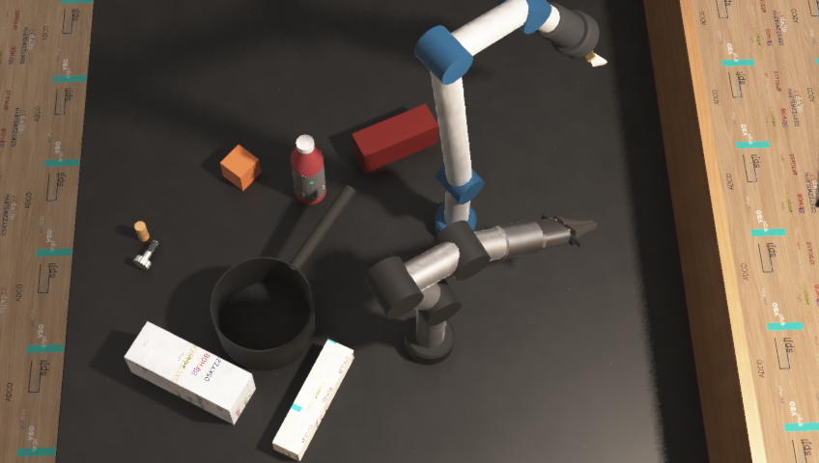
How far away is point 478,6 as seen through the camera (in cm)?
255.4

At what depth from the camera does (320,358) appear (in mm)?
2185

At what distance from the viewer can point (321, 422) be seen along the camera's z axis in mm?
2176

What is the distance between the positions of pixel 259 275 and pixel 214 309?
0.351ft

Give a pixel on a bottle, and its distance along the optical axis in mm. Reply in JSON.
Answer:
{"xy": [308, 171], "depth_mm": 2248}

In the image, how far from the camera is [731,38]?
360.2 centimetres

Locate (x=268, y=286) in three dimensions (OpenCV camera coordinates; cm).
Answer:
(-24.3, 9.6, 227.9)

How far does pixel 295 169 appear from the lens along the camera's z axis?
225.7cm

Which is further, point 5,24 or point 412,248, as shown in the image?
point 5,24

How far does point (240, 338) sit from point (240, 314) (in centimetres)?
4.3

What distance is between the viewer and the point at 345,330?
2.250 meters

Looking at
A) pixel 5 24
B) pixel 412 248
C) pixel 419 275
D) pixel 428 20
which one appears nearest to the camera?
pixel 419 275

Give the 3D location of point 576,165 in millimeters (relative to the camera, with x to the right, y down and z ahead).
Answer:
(303, -120, 2400)

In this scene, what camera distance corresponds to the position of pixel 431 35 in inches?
69.95

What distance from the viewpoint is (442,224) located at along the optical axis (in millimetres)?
2303

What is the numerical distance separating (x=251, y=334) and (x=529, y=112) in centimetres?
66.5

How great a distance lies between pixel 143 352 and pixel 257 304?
0.721 ft

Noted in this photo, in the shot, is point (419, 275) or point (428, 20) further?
point (428, 20)
